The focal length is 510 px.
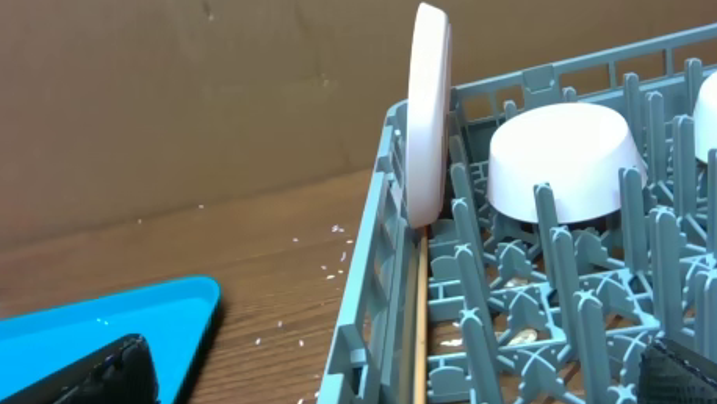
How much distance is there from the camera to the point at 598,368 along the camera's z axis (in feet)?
0.74

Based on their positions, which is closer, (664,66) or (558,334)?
(558,334)

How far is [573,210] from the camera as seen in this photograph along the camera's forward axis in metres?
0.33

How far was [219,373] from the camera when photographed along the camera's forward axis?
1.296 feet

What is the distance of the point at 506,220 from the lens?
0.39 meters

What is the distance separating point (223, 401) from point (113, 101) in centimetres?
44.3

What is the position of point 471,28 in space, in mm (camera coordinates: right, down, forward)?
(125, -190, 540)

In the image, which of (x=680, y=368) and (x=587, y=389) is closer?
(x=680, y=368)

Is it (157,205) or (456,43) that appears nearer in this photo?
(456,43)

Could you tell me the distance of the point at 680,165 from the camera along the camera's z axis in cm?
34.1

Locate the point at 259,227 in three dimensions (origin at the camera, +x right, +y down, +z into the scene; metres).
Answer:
(-0.113, 0.029, 0.596)

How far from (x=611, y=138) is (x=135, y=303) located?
44.7 cm

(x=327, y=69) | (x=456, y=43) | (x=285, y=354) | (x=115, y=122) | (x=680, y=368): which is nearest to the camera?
(x=680, y=368)

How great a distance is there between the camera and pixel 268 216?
0.61 m

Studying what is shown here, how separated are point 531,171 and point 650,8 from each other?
0.31 meters

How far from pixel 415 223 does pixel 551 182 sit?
0.10 meters

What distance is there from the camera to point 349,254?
0.48 m

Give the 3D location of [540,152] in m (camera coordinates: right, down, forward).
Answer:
(0.124, -0.034, 0.335)

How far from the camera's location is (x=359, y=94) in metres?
0.60

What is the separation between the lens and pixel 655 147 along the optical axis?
398mm

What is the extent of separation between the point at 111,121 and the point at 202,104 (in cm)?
12.9

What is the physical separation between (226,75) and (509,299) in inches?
17.05

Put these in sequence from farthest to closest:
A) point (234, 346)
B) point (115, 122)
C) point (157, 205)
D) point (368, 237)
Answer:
point (157, 205) > point (115, 122) > point (234, 346) > point (368, 237)
